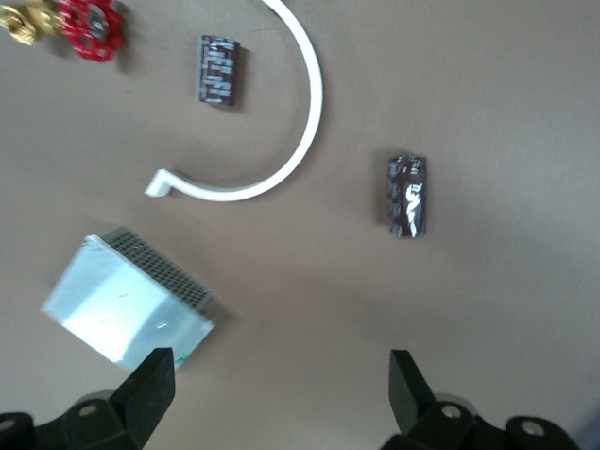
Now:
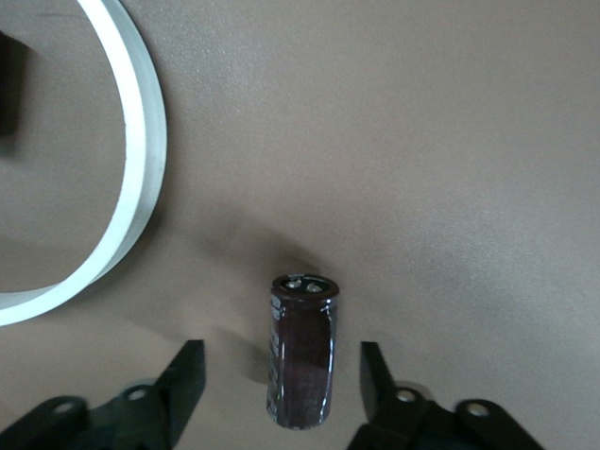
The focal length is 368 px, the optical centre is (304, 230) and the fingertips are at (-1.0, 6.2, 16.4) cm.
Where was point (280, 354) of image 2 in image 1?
[397, 195]
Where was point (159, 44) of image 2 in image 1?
[314, 34]
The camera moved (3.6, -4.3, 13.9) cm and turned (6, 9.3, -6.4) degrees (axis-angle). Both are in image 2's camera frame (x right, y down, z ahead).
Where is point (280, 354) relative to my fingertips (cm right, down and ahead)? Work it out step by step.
Same point in image 1: (397, 195)
Lens distortion: small
Corrected for the turn = (397, 195) rotated by (-6, -9.3, 6.4) degrees = (336, 241)
Disparity in y = 241 - 354 = -113 px
Pixels from centre = 241 - 230 = 11 px
Depth = (focal length * move down - pixels from centre * move ahead) / disparity = (368 * (-4.3) - 11 * 13.9) / (-113) = (-1582.4 - 152.9) / (-113) = -1735.3 / (-113) = 15.4 cm
Right of the camera = (x - centre x) * depth / focal length = (280 - 304) * 15.4 / 368 = -1.0 cm
Down from the camera = (y - centre y) * depth / focal length = (354 - 230) * 15.4 / 368 = 5.2 cm
From the fingertips = (right, down, depth) - fingertips = (-1.0, 5.2, 15.4) - (-1.0, 6.2, 16.4) = (0.0, -1.0, -1.0) cm
Would closing now pinch that exact spot? maybe
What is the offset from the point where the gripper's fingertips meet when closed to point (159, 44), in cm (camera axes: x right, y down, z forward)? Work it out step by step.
Same point in image 1: (314, 34)
Lens distortion: small
Corrected for the turn = (314, 34) rotated by (-6, -9.3, 6.4) degrees = (274, 79)
Disparity in x = 274 - 159 = 115 px
Pixels from centre = 274 - 304 = -30 px
Depth = (focal length * move right - pixels from centre * move ahead) / disparity = (368 * 3.6 - (-30) * 13.9) / 115 = (1324.8 - (-417)) / 115 = 1741.8 / 115 = 15.1 cm
Right of the camera = (x - centre x) * depth / focal length = (159 - 304) * 15.1 / 368 = -5.9 cm
Down from the camera = (y - centre y) * depth / focal length = (44 - 230) * 15.1 / 368 = -7.6 cm
From the fingertips = (right, down, depth) - fingertips = (-5.9, -7.6, 15.1) - (-1.0, 6.2, 16.4) = (-4.9, -13.8, -1.3) cm
Would closing now pinch that exact spot? no
